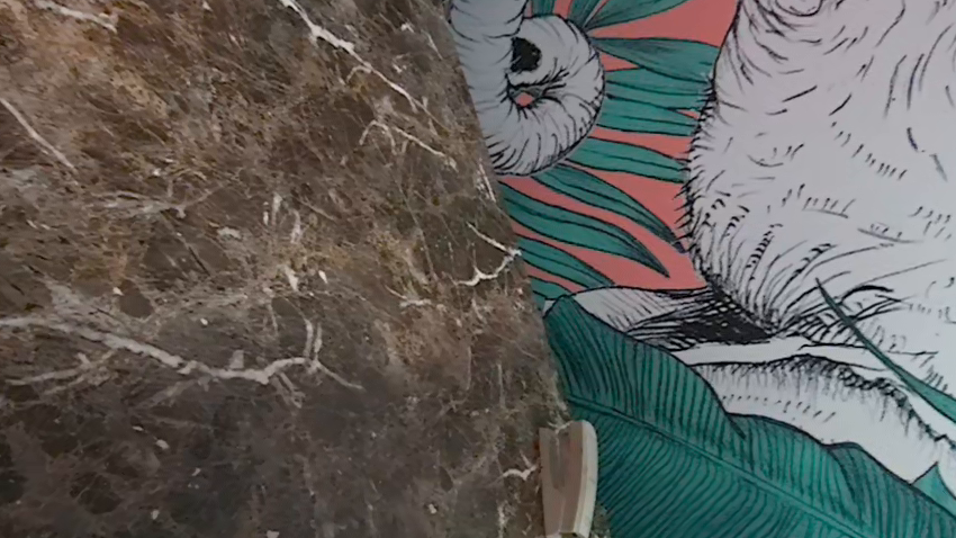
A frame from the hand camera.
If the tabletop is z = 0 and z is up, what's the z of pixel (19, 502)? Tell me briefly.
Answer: Its height is 0.0 centimetres.
